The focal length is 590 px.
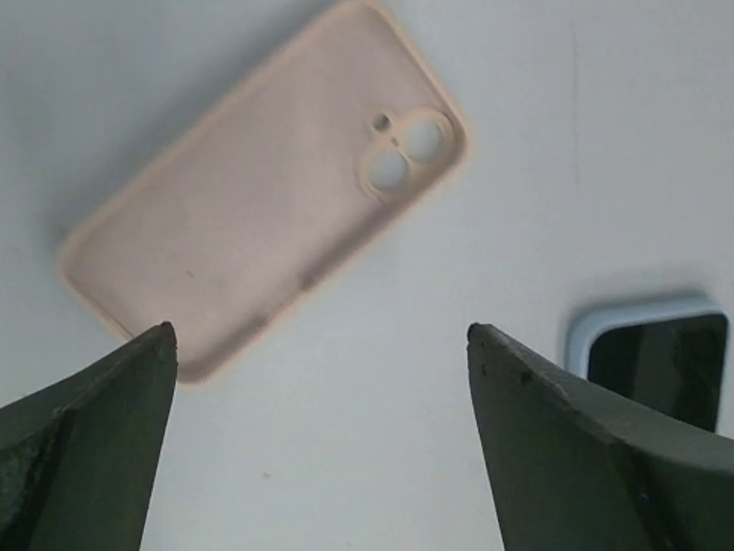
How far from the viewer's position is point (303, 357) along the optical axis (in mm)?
245

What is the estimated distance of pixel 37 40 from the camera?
0.190 meters

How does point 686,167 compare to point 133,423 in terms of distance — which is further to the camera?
point 686,167

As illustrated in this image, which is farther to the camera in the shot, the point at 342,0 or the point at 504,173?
the point at 504,173

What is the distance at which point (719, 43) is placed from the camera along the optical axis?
0.247 meters

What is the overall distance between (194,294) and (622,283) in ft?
0.609

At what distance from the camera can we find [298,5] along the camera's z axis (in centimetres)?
20.6

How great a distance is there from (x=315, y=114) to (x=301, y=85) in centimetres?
1.1

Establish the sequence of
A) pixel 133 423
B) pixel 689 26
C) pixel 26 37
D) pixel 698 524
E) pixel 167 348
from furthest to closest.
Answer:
pixel 689 26, pixel 26 37, pixel 167 348, pixel 133 423, pixel 698 524

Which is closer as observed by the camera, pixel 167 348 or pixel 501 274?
pixel 167 348

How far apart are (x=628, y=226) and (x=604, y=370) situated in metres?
0.064

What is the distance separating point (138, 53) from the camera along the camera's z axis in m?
0.198

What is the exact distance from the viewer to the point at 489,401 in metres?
0.134

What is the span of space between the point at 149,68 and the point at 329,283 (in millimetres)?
104

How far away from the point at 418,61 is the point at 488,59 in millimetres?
28

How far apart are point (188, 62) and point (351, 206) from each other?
80 mm

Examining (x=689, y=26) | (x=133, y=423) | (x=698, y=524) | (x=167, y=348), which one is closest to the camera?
(x=698, y=524)

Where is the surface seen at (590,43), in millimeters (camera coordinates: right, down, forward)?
(87, -91, 234)

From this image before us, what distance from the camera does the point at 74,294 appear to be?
21.5 centimetres

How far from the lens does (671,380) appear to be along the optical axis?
0.911ft

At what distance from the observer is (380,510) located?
0.907ft

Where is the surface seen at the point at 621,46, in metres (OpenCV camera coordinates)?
(0.100, -0.090, 0.237)

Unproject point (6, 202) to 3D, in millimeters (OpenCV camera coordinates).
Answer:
(-129, -26, 202)
